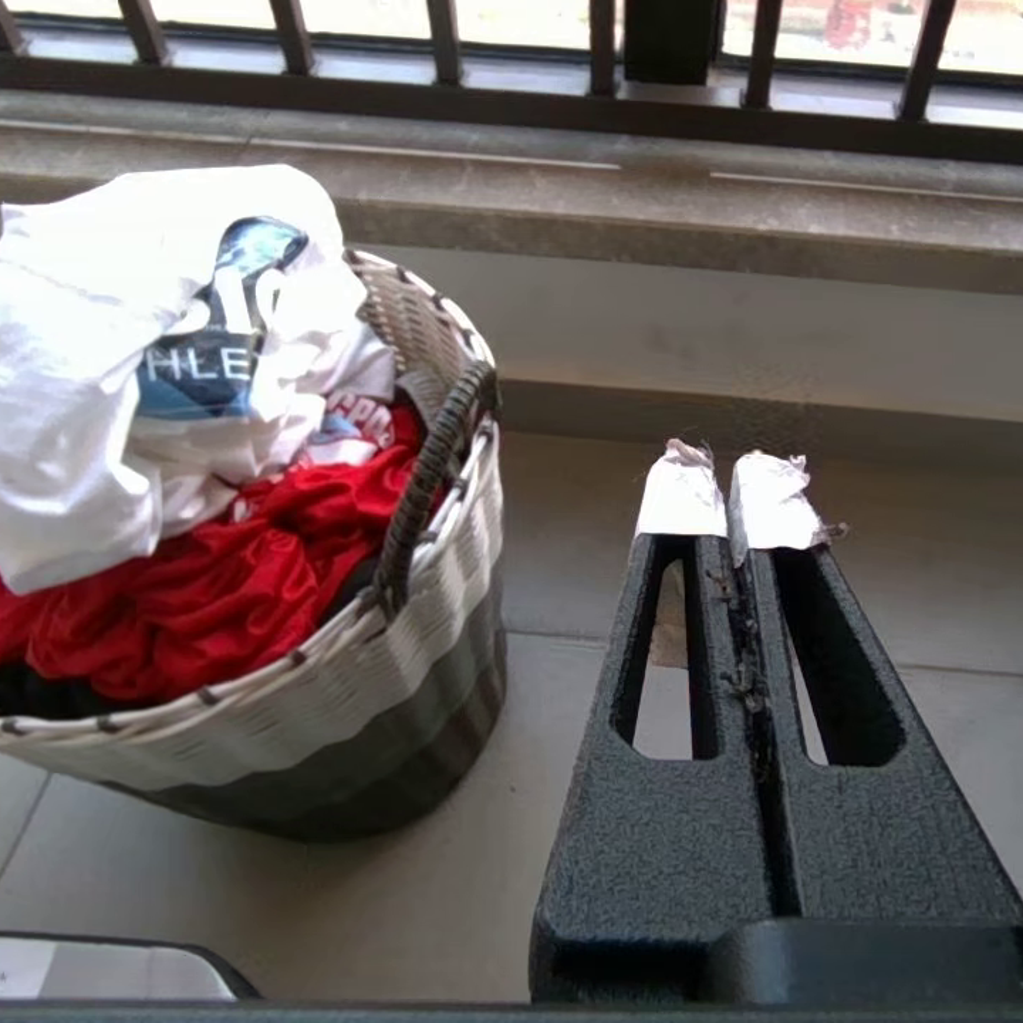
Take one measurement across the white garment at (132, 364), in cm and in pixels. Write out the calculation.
Real size: about 15.8 cm
Edge pixels: (65, 200), (197, 524)
Apparent size = sqrt((197 - 65)^2 + (524 - 200)^2) = 350 px
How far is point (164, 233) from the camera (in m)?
0.444
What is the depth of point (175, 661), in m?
0.426
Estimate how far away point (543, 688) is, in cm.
79.6
